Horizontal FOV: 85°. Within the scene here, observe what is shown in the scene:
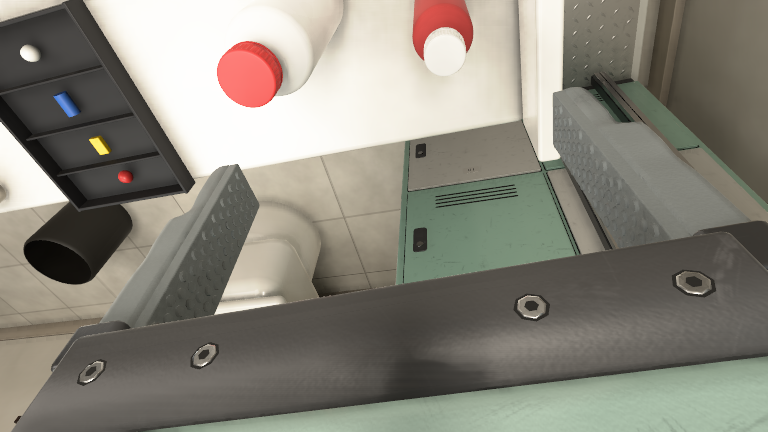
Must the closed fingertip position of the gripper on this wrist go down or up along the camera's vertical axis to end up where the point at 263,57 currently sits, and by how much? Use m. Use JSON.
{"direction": "up", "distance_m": 0.044}

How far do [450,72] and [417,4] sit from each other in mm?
69

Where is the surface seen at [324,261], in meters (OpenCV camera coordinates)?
(-0.241, 0.185, 1.705)

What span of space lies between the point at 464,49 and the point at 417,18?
40 millimetres

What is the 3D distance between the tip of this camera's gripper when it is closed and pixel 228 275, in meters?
0.069

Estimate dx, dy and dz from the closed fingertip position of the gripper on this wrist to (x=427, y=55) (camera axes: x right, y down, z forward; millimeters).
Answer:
(18, -53, 47)

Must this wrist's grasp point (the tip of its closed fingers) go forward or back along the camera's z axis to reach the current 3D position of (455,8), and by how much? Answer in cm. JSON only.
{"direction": "forward", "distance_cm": 6.0}

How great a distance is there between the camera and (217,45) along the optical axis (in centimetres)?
31.2

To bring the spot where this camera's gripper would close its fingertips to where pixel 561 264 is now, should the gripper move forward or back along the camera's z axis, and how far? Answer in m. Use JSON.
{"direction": "back", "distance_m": 0.088}

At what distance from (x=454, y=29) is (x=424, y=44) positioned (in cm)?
1.6

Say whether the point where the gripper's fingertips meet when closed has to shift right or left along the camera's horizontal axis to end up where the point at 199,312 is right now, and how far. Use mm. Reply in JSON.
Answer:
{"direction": "left", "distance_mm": 53}

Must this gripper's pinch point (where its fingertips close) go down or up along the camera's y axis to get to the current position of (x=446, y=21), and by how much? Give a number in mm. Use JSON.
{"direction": "up", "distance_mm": 74}

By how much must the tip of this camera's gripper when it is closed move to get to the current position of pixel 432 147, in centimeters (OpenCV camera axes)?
(10.7, -13.3, 80.4)

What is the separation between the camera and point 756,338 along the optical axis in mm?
48

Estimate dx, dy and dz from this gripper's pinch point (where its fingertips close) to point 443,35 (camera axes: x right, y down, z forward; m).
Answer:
(0.024, -0.060, 0.041)

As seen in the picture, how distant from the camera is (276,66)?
0.596ft

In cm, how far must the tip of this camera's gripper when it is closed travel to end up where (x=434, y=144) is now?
83.2

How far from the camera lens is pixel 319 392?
5.6cm

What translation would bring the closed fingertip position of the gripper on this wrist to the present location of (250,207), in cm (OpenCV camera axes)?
(-5.3, 1.9, 0.6)

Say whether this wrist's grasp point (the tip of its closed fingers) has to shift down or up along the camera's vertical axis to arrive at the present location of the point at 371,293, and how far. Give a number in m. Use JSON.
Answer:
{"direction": "down", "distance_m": 0.035}
